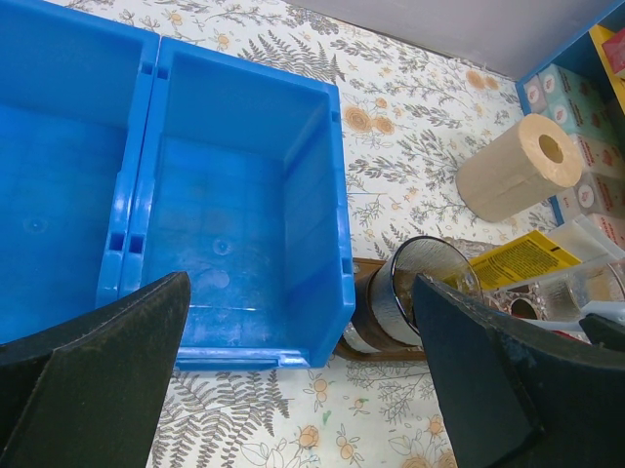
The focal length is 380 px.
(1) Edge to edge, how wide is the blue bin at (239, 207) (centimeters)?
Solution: Roughly 14.7 cm.
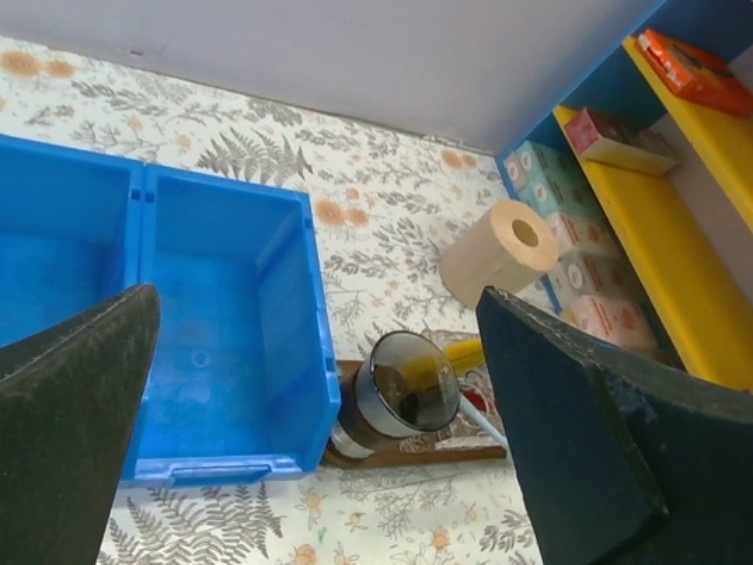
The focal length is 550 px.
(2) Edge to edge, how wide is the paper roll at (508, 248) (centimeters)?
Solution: Roughly 9.4 cm.
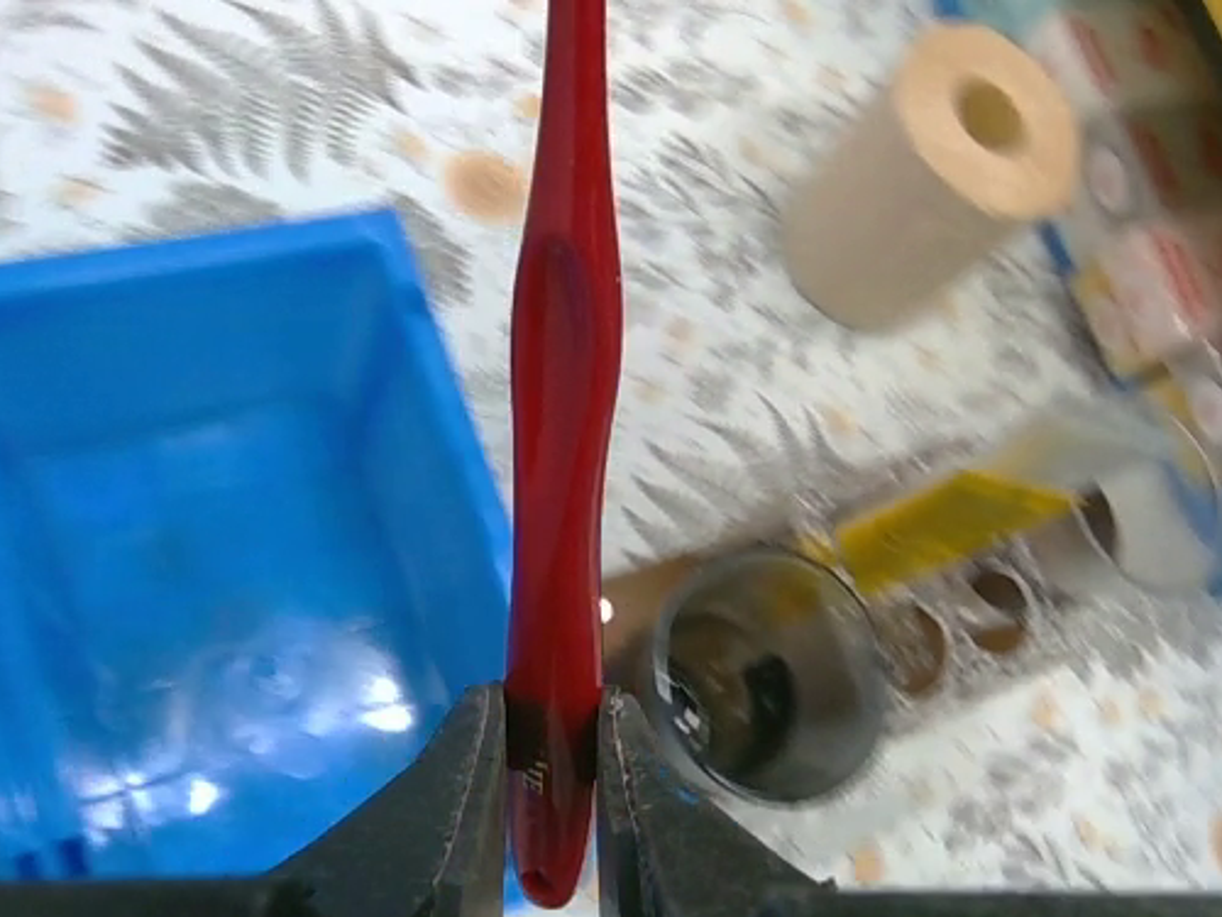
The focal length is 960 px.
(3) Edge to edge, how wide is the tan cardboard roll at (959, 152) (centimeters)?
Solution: Roughly 8.8 cm.
